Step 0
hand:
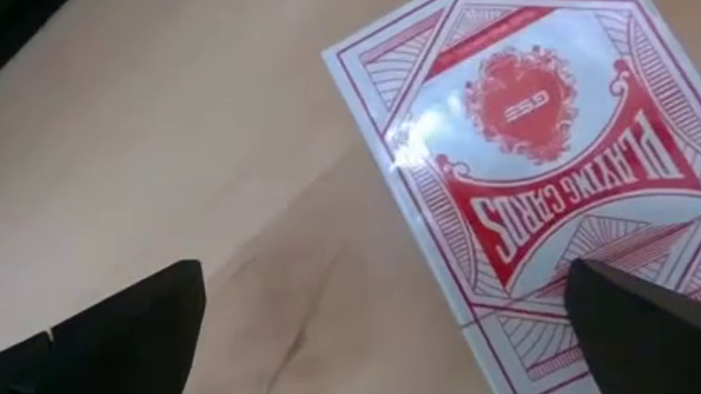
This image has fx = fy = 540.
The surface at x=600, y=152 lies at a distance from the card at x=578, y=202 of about 12 millimeters.
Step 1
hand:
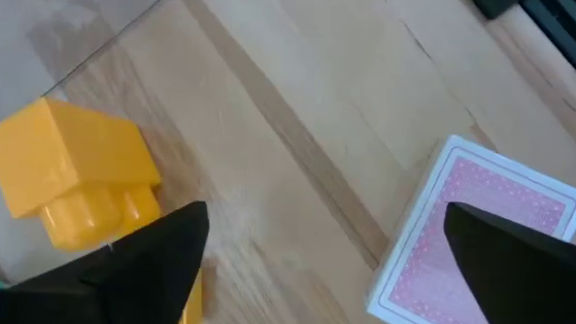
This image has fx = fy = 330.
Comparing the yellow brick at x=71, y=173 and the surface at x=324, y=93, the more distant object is the surface at x=324, y=93.
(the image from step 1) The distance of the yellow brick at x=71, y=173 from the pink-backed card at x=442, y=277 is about 158 millimeters.
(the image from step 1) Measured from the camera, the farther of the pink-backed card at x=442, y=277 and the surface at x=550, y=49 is the surface at x=550, y=49.
